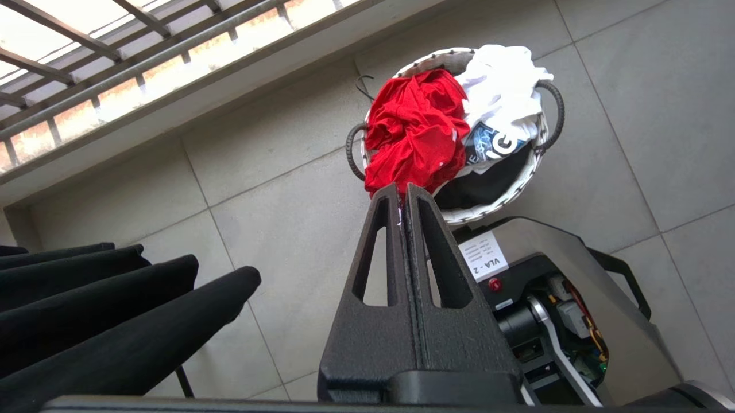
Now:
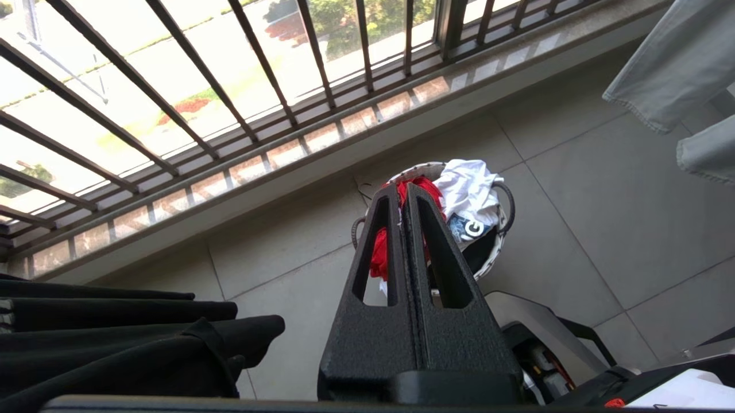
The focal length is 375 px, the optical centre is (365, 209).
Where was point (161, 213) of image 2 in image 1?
[112, 108]
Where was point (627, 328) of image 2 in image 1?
[659, 253]
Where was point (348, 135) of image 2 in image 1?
[345, 3]
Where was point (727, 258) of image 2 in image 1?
out of view
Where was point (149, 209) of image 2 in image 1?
[95, 103]
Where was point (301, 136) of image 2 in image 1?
[281, 4]
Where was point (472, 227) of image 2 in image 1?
[502, 141]
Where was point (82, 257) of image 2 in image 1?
[27, 164]
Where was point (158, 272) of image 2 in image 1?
[130, 173]
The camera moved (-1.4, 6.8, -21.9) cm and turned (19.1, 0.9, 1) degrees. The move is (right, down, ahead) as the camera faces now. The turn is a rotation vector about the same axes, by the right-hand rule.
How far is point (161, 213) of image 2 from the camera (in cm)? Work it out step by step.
Match in image 1: (112, 108)
Lens distortion: small
Without the rotation = (112, 108) rotated by (-19.1, -0.9, -1) degrees = (111, 239)
Disparity in x = 111 − 161 = -50 px
Pixels from centre = 111 − 365 = -254 px
Depth = (focal length × move right − pixels from centre × move ahead) ÷ disparity = (375 × (-1.4) − (-254) × (-21.9)) ÷ (-50) = (-525 − 5562.6) ÷ (-50) = -6087.6 ÷ (-50) = 121.8 cm
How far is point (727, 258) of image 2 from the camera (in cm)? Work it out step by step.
Match in image 1: out of view, so can't triangulate
Depth ≈ 124.1 cm
